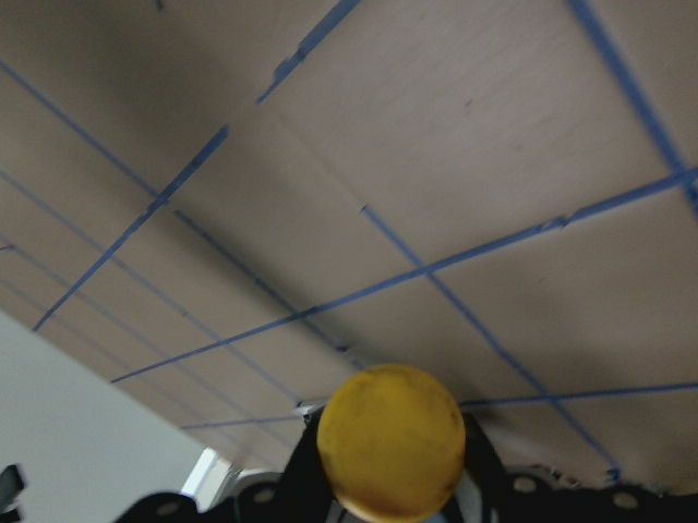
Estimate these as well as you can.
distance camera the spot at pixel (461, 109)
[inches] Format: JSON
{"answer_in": 15.1}
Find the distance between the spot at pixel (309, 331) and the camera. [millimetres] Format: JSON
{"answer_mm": 741}
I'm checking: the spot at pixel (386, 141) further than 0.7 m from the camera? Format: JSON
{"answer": false}
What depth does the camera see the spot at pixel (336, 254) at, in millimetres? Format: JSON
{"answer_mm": 576}
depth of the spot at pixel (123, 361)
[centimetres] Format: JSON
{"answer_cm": 121.4}
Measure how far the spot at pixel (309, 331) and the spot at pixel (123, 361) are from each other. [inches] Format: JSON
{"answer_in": 27.2}
